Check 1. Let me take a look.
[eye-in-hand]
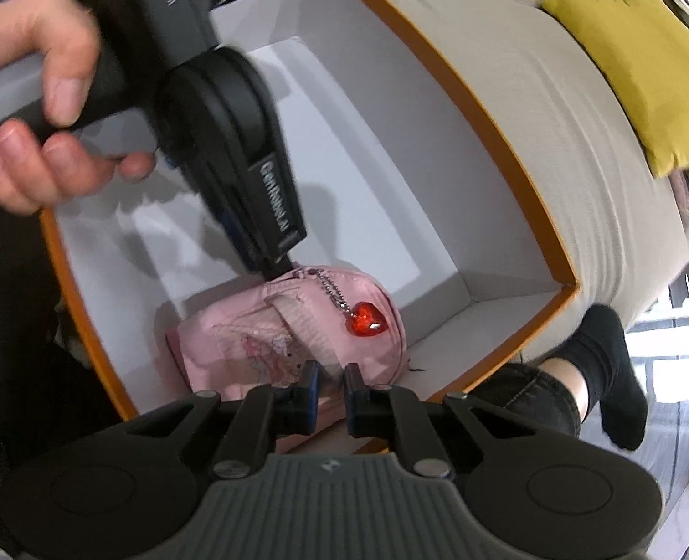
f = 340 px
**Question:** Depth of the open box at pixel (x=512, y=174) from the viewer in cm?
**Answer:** Approx. 15.0 centimeters.

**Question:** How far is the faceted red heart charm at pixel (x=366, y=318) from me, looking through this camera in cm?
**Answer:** Approx. 14.3 centimeters.

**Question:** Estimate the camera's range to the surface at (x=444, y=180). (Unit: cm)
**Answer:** Approx. 19.9 centimeters.

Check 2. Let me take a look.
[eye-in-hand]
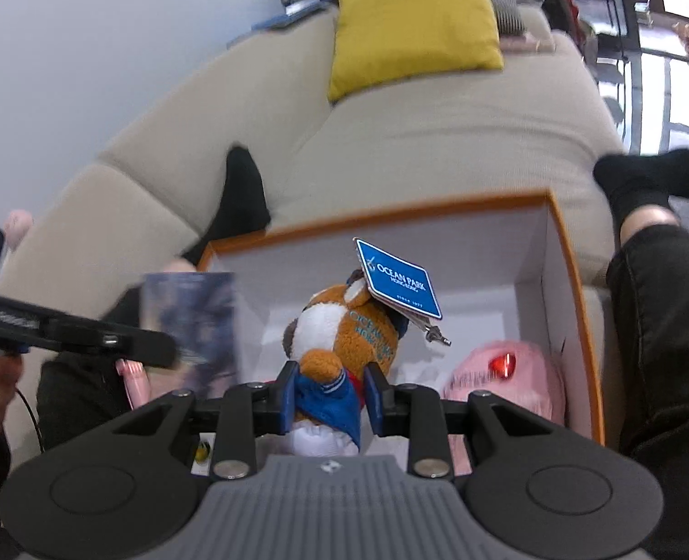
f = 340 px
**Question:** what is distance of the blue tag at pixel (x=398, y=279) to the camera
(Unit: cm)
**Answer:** Approx. 15.0 centimeters.

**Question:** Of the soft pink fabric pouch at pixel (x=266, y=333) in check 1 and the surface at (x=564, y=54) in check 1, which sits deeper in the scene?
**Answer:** The surface at (x=564, y=54) in check 1.

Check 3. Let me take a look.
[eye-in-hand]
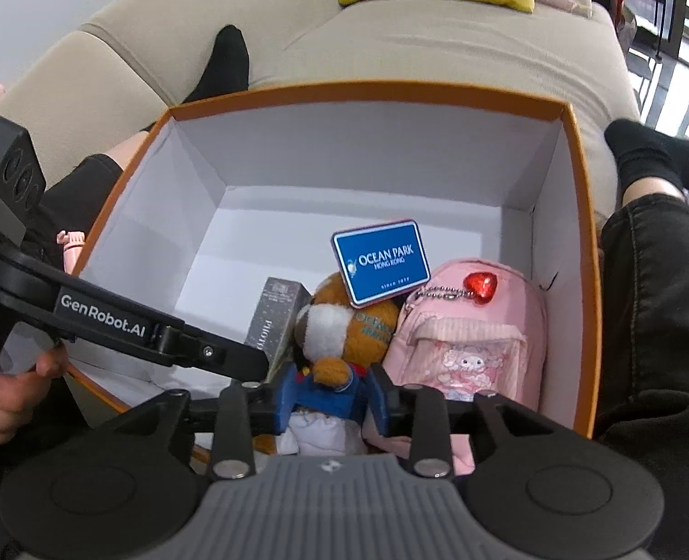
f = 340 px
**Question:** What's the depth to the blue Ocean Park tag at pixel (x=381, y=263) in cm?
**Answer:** Approx. 16.5 centimeters.

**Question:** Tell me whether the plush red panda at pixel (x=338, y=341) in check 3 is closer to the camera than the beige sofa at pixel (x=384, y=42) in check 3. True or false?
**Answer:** True.

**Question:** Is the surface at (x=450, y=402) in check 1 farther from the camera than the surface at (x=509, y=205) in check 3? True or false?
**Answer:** False.

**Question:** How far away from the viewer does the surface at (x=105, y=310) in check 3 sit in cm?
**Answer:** Approx. 10.6 centimeters.

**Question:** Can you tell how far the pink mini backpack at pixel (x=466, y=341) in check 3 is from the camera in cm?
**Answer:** Approx. 14.5 centimeters.

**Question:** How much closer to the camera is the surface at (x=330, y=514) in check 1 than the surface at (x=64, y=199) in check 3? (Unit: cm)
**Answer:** 23.6 centimeters.

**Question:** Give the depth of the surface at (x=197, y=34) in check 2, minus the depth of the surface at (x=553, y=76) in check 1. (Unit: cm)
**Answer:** 32.3 centimeters.

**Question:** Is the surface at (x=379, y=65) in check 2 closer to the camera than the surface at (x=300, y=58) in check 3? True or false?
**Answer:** False.

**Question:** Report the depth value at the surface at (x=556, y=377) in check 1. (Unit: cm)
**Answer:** Approx. 23.0 centimeters.

